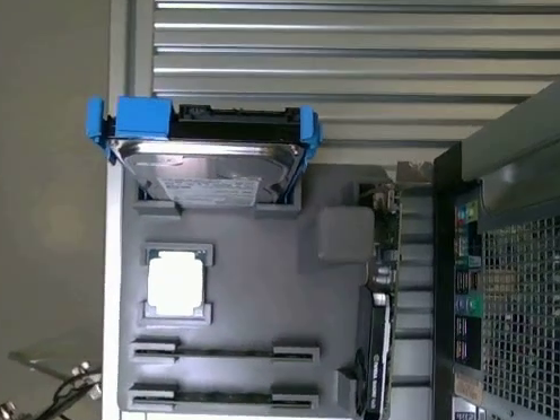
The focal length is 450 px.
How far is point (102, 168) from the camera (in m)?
1.24
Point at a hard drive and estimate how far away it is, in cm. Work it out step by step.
Location: (195, 155)
Edge pixels: (104, 149), (307, 160)
Size in pixels = √((307 − 104)² + (160 − 149)²) = 203 px
Real size ≈ 10.8 cm
Depth = focal length × real size ÷ size in pixels = 450 × 10.8 ÷ 203 = 23.9 cm
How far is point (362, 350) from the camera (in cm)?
30.3
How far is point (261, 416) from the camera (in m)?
0.36
